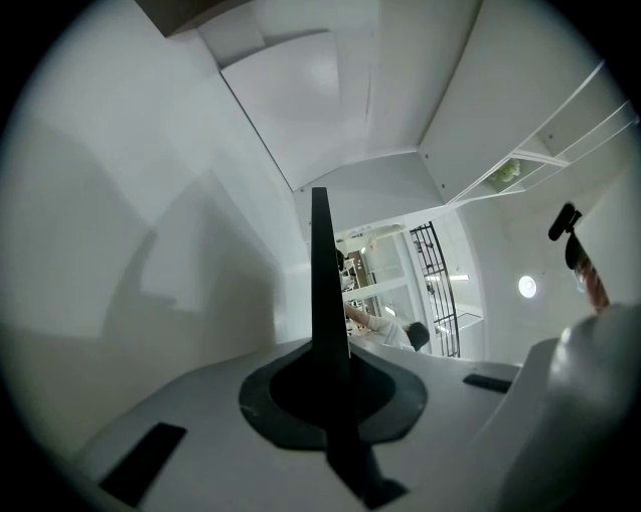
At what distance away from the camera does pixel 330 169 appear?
484 mm

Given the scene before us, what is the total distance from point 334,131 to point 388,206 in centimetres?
27.7

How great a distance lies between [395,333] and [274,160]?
1206 millimetres

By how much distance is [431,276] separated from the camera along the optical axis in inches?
147.32

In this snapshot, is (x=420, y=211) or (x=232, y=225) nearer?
(x=232, y=225)

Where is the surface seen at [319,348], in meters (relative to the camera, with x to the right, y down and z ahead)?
(-0.001, 0.051, 0.076)

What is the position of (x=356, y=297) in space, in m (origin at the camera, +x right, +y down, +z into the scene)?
(0.910, 1.039, 3.680)

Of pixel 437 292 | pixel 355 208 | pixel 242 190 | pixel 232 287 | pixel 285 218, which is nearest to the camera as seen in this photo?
pixel 232 287

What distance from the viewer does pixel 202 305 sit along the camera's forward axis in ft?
0.26

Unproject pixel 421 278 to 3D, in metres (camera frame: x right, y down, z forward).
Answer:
(2.592, 0.562, 3.464)

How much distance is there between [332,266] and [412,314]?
440.6 centimetres

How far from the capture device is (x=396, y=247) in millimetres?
3687

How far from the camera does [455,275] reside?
3.63 m

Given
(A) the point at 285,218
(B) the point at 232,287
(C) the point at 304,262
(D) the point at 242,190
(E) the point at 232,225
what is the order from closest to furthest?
(B) the point at 232,287, (E) the point at 232,225, (D) the point at 242,190, (A) the point at 285,218, (C) the point at 304,262

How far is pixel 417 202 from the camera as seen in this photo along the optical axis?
17.33 inches

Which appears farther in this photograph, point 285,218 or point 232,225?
point 285,218

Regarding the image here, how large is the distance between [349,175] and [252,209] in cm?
42.1

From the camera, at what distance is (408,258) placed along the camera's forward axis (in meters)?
3.60

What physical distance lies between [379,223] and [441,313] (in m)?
4.88

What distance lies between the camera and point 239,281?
12.6 cm

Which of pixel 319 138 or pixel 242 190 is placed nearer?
pixel 242 190

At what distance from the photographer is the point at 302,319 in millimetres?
259

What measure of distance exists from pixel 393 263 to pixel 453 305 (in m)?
2.29
